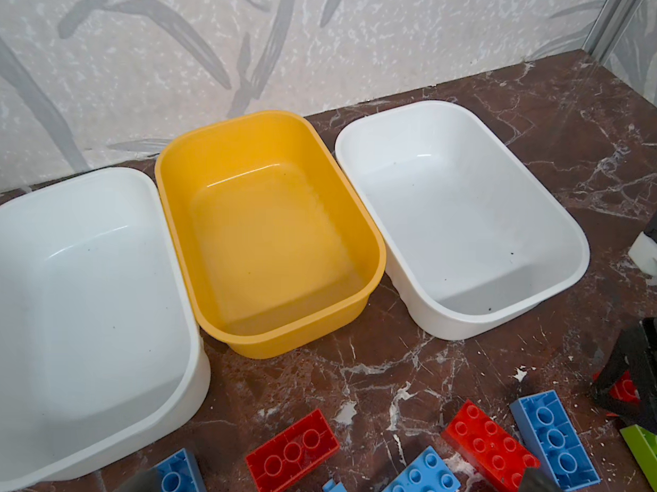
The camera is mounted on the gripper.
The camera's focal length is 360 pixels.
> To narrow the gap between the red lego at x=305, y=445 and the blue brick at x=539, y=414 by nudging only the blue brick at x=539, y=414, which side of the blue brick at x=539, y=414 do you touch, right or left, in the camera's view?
Right
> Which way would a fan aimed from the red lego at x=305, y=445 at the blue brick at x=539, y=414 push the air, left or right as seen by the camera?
Right
